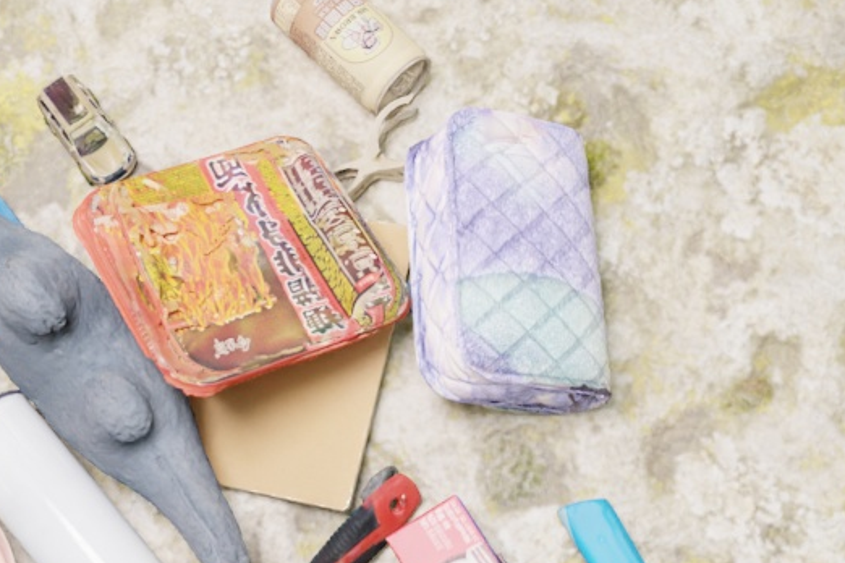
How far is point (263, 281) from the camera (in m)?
0.94
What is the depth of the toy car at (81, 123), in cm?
108.5
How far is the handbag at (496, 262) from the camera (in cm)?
98.6
